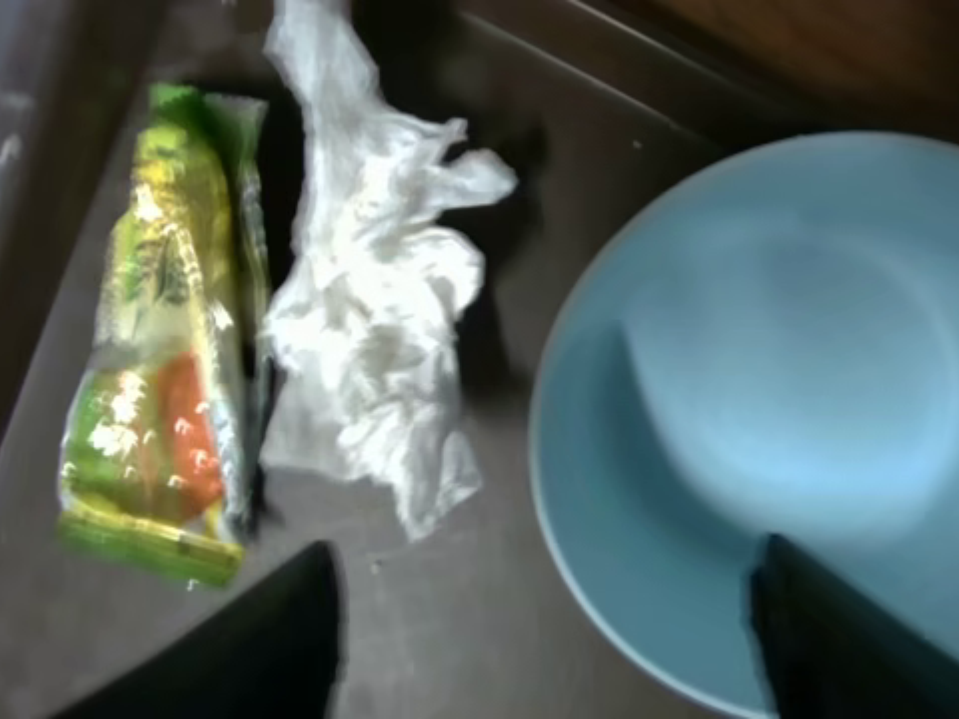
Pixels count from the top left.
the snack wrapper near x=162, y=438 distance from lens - 18.3 cm
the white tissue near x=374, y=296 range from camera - 15.7 cm
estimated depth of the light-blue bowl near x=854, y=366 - 16.9 cm
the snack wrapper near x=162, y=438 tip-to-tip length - 12.8 cm
